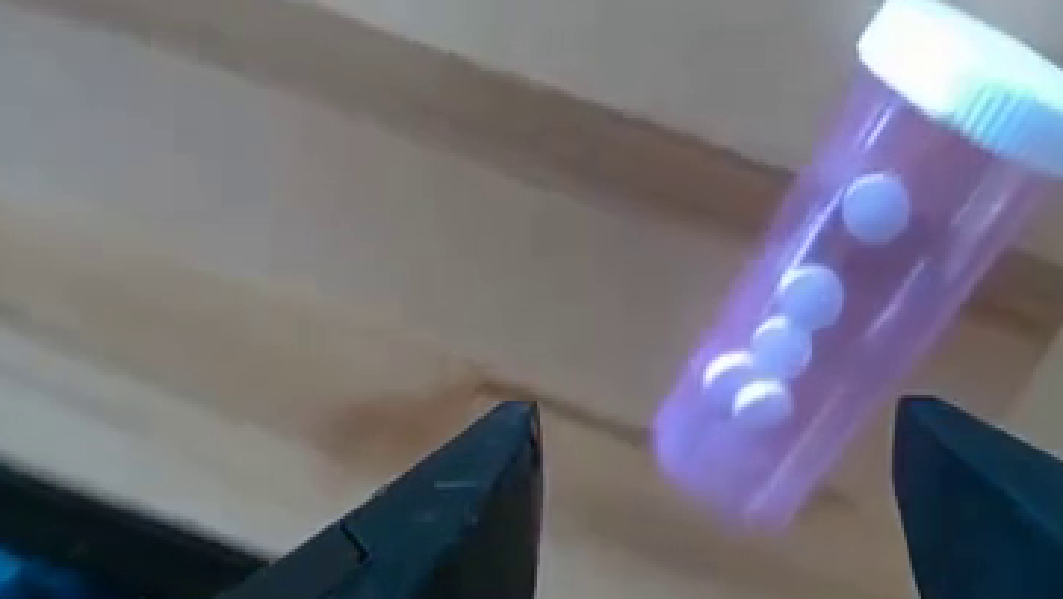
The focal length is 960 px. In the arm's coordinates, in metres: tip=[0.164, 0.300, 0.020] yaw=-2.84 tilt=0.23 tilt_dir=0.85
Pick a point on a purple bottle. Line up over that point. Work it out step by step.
Purple bottle: at (875, 269)
Spot straight below the gripper: (750, 352)
Offset right in the picture ≈ 0.014 m
Offset up in the picture ≈ 0.012 m
Picture right, in the arm's axes = (cos(yaw), sin(yaw)) = (cos(-2.84), sin(-2.84)) = (-0.955, -0.297)
Picture up, in the arm's axes = (-sin(yaw), cos(yaw)) = (0.297, -0.955)
Move = offset right × picture right + offset up × picture up = 0.014 × (-0.955, -0.297) + 0.012 × (0.297, -0.955) = (-0.010, -0.016) m
Goal = tip + move = (0.164, 0.300) + (-0.010, -0.016) = (0.154, 0.284) m
Length of the move = √((-0.010)² + (-0.016)²) = 0.019 m
Lined up before the move (within 0.02 m)? 0.019 < 0.02, so yes
